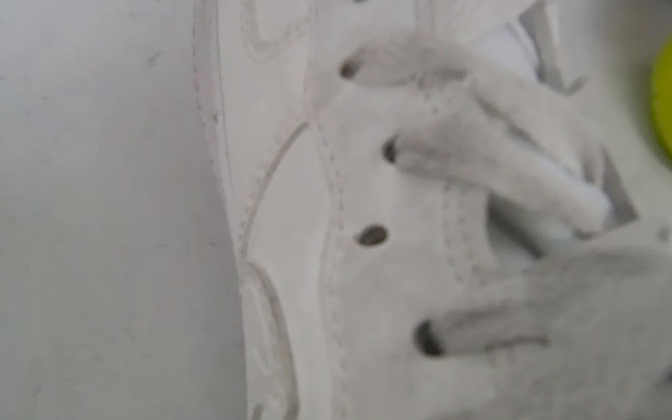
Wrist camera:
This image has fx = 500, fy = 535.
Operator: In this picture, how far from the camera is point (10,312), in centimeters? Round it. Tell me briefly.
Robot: The distance from the camera to point (10,312) is 13 cm.
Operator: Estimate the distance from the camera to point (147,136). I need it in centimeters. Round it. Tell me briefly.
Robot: The z-distance from the camera to point (147,136) is 17 cm.
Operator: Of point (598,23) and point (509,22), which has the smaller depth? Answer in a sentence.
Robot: Point (598,23) and point (509,22) differ in depth, and the closer of them is point (509,22).
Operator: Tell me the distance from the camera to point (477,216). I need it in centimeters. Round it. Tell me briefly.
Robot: Point (477,216) lies at roughly 7 cm from the camera.
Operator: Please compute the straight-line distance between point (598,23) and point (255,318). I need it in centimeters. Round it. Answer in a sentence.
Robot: The actual distance between point (598,23) and point (255,318) is close to 32 cm.
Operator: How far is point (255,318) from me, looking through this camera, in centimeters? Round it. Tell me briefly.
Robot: By my estimate, point (255,318) is 7 cm from the camera.
